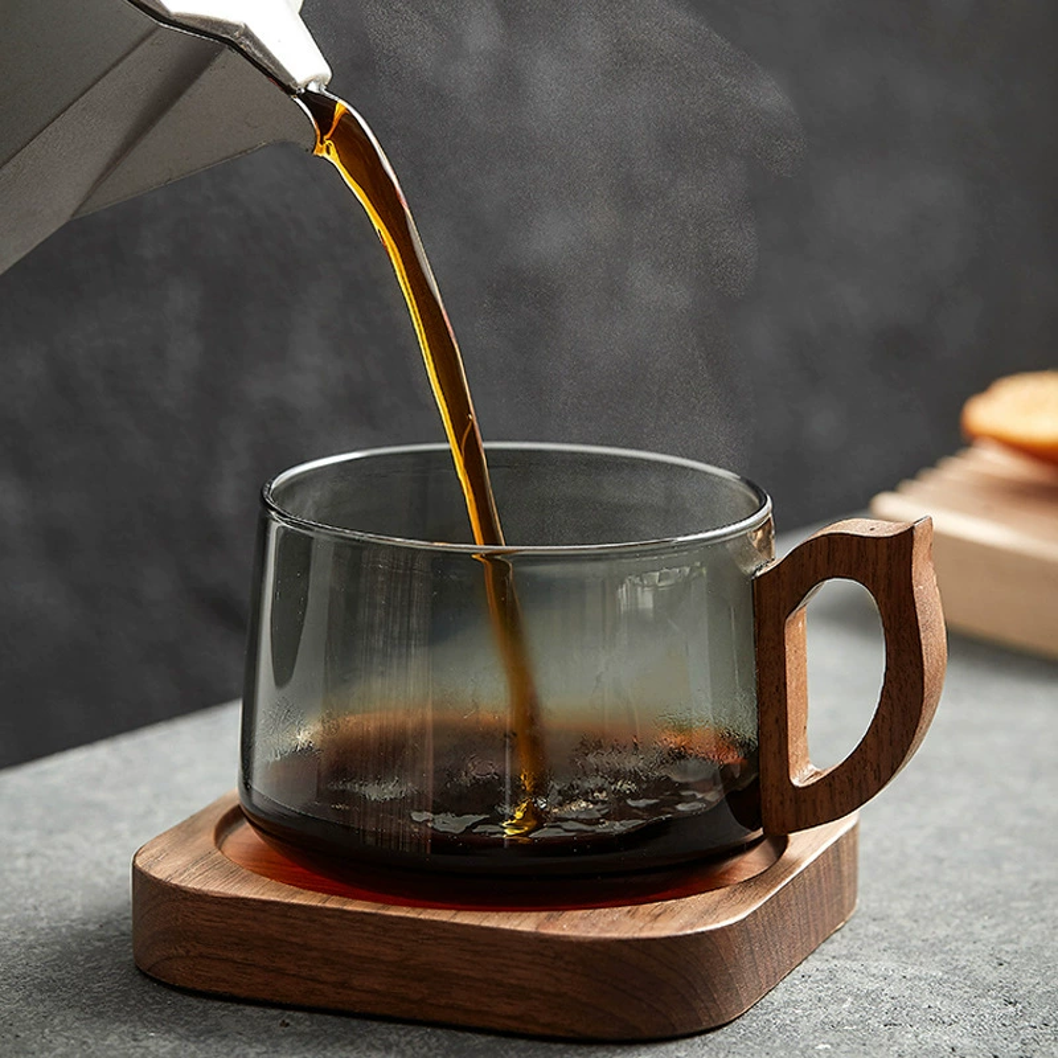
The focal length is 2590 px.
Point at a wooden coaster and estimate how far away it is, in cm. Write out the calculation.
Position in the image: (487, 946)
Opposite edges: (132, 930), (847, 919)
Size in the image = sqrt((847 - 132)^2 + (930 - 919)^2) = 715 px
Actual size ≈ 12.5 cm
Depth = focal length * actual size / size in the image = 2590 * 12.5 / 715 = 45.3 cm
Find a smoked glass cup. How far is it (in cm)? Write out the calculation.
Position in the image: (552, 667)
Opposite edges: (250, 667), (943, 656)
Size in the image = sqrt((943 - 250)^2 + (667 - 656)^2) = 693 px
Actual size ≈ 12.1 cm
Depth = focal length * actual size / size in the image = 2590 * 12.1 / 693 = 45.2 cm
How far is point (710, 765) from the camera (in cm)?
45.7
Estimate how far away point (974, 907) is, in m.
0.523
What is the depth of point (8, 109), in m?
0.435
